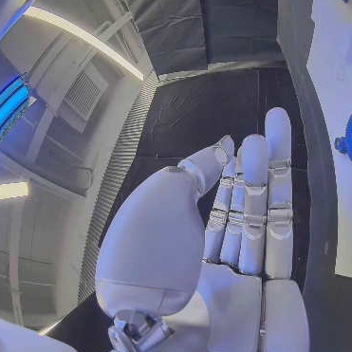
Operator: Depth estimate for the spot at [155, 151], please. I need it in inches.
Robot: Approx. 45.7 inches.
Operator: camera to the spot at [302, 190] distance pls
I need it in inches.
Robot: Approx. 21.2 inches.
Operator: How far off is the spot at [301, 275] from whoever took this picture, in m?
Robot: Approx. 0.390 metres.
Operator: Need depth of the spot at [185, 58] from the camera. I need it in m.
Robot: Approx. 1.034 metres.
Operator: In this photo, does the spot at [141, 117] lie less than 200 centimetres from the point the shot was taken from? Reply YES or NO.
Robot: YES.
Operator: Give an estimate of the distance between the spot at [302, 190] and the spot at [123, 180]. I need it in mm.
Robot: Approx. 1477 millimetres.
